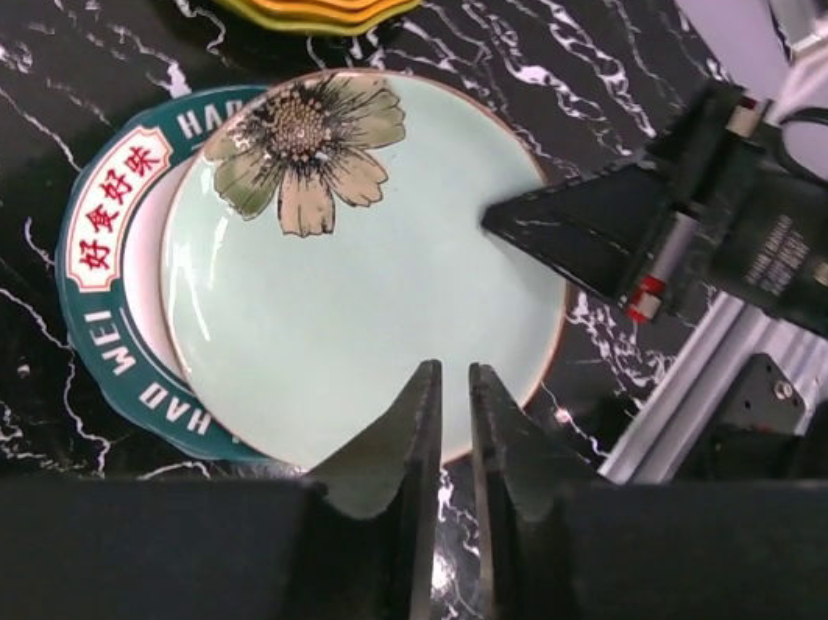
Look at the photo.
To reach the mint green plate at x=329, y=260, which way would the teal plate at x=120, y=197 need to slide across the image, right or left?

right

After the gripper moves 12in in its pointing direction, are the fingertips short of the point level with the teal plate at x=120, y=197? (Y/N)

N

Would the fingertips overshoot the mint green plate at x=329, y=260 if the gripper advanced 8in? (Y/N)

Y

